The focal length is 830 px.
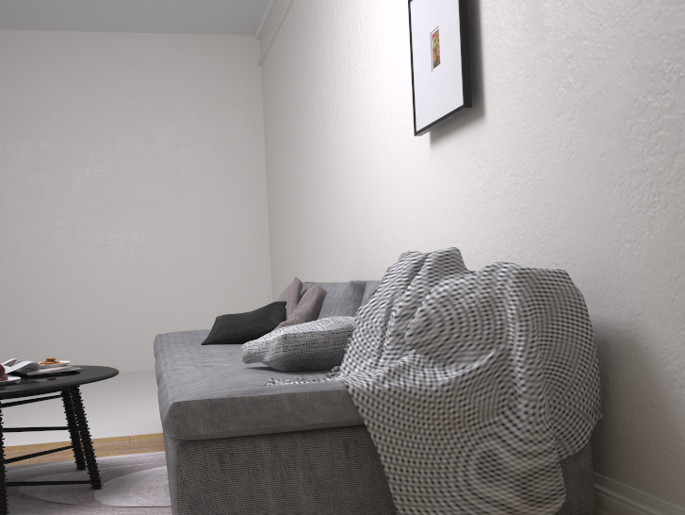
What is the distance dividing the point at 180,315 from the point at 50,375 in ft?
15.6

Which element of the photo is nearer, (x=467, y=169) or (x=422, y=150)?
(x=467, y=169)

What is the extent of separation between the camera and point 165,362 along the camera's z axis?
12.2ft

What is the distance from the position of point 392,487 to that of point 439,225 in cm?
169

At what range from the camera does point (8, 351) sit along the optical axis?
25.1 feet

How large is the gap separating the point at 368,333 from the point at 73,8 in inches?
232

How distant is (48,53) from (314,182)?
3.43 meters

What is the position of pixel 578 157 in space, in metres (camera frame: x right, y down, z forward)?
(0.66, -0.28, 2.35)

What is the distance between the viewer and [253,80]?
828 cm

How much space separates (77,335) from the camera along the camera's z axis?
781cm

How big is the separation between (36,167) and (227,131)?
180 centimetres

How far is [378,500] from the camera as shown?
2.02 m

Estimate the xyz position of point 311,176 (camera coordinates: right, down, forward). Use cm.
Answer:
(-23, -58, 607)

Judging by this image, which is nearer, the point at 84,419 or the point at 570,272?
the point at 570,272

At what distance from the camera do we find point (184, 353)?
3.89 meters

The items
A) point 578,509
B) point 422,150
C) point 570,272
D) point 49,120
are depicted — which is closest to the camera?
point 578,509

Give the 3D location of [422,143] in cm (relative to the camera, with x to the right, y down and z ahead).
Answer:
(35, -49, 365)

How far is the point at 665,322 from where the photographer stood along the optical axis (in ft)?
6.47

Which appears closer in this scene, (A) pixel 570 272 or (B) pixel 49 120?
(A) pixel 570 272

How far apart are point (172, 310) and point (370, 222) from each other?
3977 millimetres

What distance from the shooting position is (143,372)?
307 inches

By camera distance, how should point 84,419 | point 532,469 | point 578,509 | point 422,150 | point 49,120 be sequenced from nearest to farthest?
1. point 532,469
2. point 578,509
3. point 84,419
4. point 422,150
5. point 49,120

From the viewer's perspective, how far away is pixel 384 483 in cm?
203
